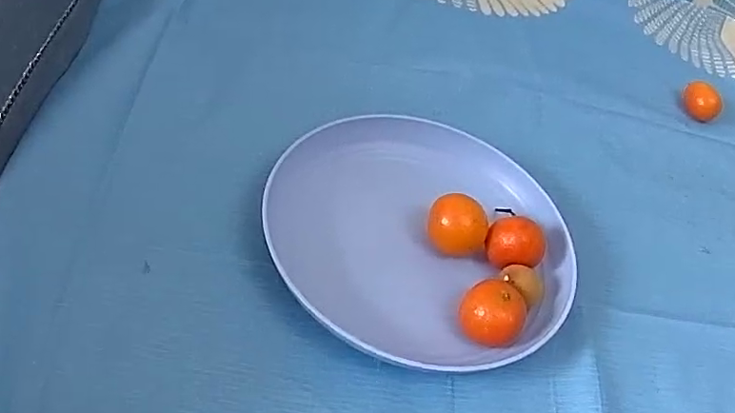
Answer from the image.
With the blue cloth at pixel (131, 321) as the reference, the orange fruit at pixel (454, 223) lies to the right in the picture.
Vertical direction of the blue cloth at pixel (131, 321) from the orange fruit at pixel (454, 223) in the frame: down
